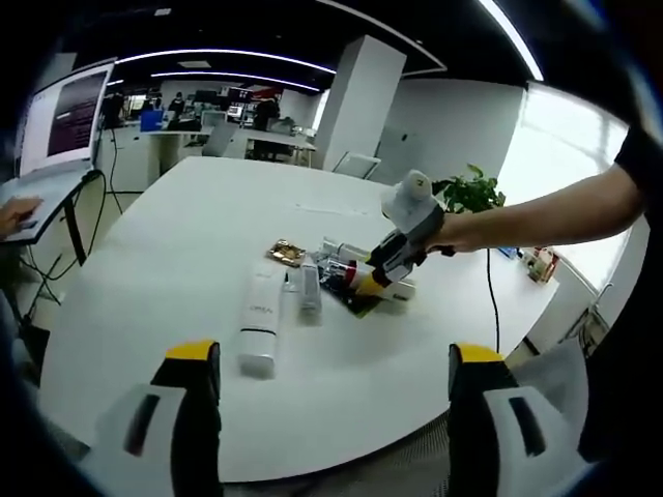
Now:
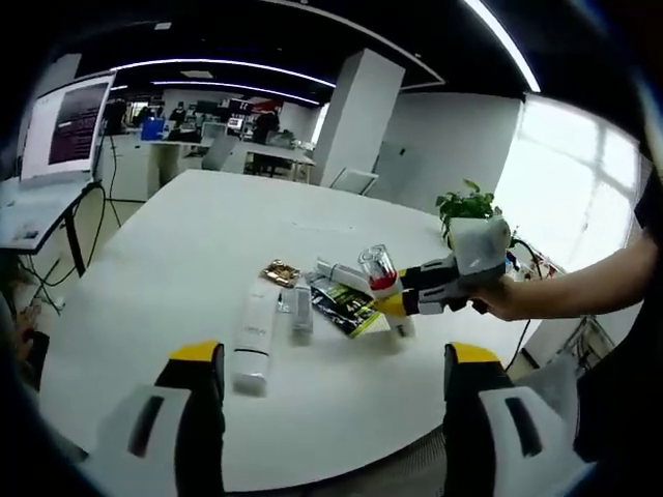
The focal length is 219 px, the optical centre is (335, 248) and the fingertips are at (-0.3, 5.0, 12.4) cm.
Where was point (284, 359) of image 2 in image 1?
[292, 340]
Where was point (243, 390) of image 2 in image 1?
[250, 373]
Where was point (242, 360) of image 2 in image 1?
[249, 340]
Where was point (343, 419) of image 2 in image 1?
[352, 403]
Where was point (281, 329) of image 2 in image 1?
[288, 309]
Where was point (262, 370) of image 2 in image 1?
[270, 350]
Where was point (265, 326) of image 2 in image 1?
[272, 305]
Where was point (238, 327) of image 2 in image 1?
[244, 307]
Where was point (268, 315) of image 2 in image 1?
[275, 294]
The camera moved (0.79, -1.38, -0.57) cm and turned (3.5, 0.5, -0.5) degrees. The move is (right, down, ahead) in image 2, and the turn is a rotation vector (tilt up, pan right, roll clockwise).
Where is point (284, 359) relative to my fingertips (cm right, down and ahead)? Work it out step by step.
Match in image 1: (292, 340)
Lens distortion: too large to triangulate
Depth ~ 25.1 cm
Right of the camera ~ -6.6 cm
Down from the camera ~ 14.3 cm
Offset = (right, down, depth) - fingertips = (-6.6, 14.3, 25.1) - (-0.3, 5.0, 12.4) = (-6.3, 9.3, 12.7) cm
Would the fingertips close on that exact spot? no
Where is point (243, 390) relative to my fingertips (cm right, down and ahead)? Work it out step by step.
Match in image 1: (250, 373)
Lens distortion: too large to triangulate
Depth ~ 19.3 cm
Right of the camera ~ -10.4 cm
Down from the camera ~ 16.1 cm
Offset = (right, down, depth) - fingertips = (-10.4, 16.1, 19.3) - (-0.3, 5.0, 12.4) = (-10.1, 11.1, 6.9) cm
Would the fingertips close on that exact spot? no
